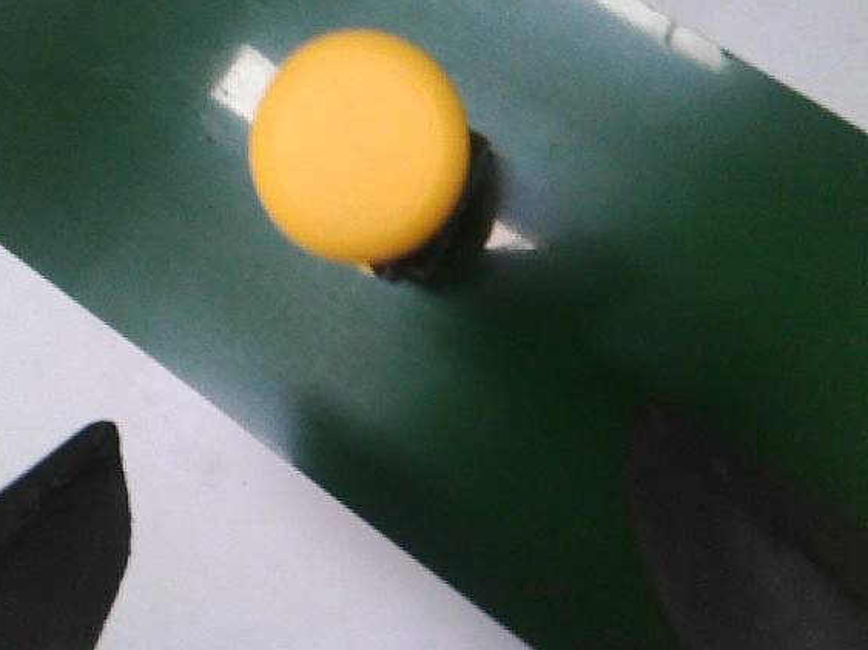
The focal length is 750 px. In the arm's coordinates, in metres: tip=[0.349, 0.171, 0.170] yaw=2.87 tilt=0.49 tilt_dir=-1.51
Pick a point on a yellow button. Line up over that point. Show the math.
Yellow button: at (359, 131)
Where the gripper would land: (433, 418)
Gap right in the picture ≈ -0.001 m
Gap up in the picture ≈ 0.053 m
Picture right, in the arm's axes = (cos(yaw), sin(yaw)) = (cos(2.87), sin(2.87)) = (-0.963, 0.268)
Picture up, in the arm's axes = (-sin(yaw), cos(yaw)) = (-0.268, -0.963)
Move = gap right * picture right + gap up * picture up = -0.001 * (-0.963, 0.268) + 0.053 * (-0.268, -0.963) = (-0.013, -0.051) m
New position = tip + move = (0.349, 0.171) + (-0.013, -0.051) = (0.336, 0.120) m
Distance to move = sqrt((-0.013)^2 + (-0.051)^2) = 0.053 m
Lined up before moving (within 0.02 m)? 0.053 >= 0.02, so no
